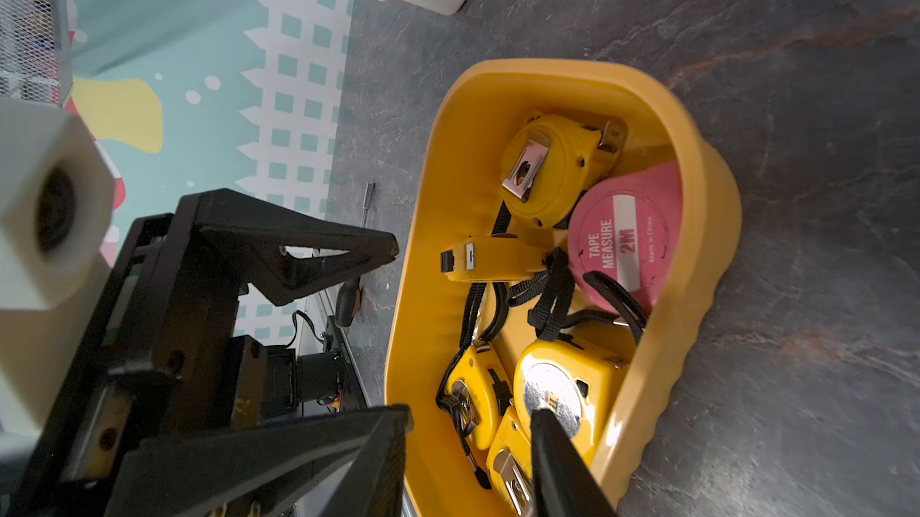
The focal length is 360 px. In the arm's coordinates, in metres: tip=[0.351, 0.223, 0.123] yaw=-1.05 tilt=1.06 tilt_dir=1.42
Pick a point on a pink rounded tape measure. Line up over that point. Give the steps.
Pink rounded tape measure: at (626, 217)
Where the gripper would land: (673, 377)
Error right in the image ≈ -0.005 m
Error up in the image ≈ 0.065 m
Image right, in the arm's axes = (cos(yaw), sin(yaw)) = (cos(-1.05), sin(-1.05)) = (0.498, -0.867)
Image up, in the arm's axes = (-sin(yaw), cos(yaw)) = (0.867, 0.498)
Move = error right * image right + error up * image up = -0.005 * (0.498, -0.867) + 0.065 * (0.867, 0.498) = (0.054, 0.037) m
Target = tip + move = (0.351, 0.223) + (0.054, 0.037) = (0.405, 0.260) m
Length of the move = sqrt(0.054^2 + 0.037^2) = 0.065 m
Lined up before moving (within 0.02 m)? 0.065 >= 0.02, so no
